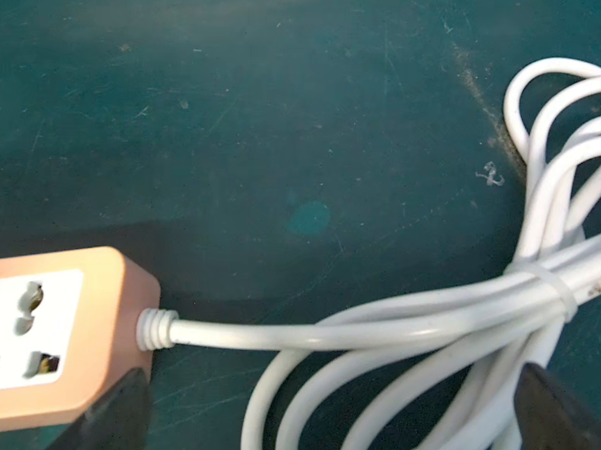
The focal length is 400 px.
the orange power strip seen at <32, 328> z distance from camera - 14.0 cm
required lateral move for the orange power strip seen at <32, 328> - left
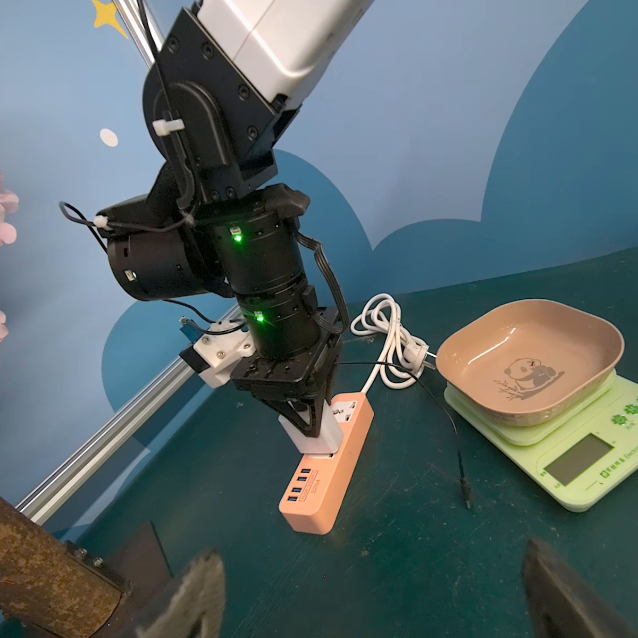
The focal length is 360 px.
the tan panda tray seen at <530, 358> z distance from camera - 36.0 cm
required lateral move for the pale-green electronic scale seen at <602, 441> - right
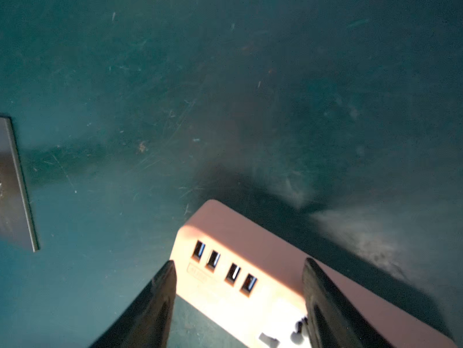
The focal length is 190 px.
the orange strip seen at <257, 241> z distance from camera - 10.6 cm
required lateral move for the orange strip seen at <257, 241> - right
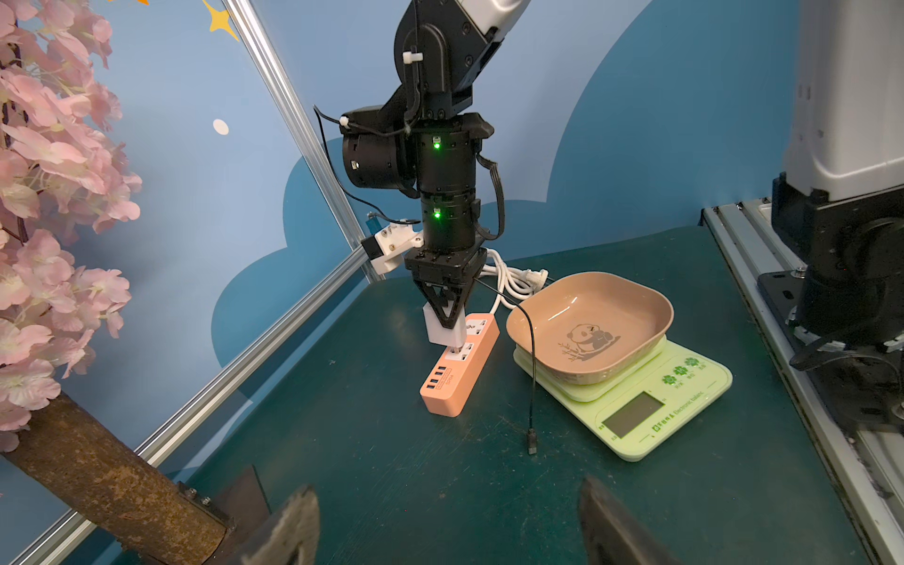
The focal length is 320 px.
the white charger z distance from camera - 39.9 cm
required lateral move for the scale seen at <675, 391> - right
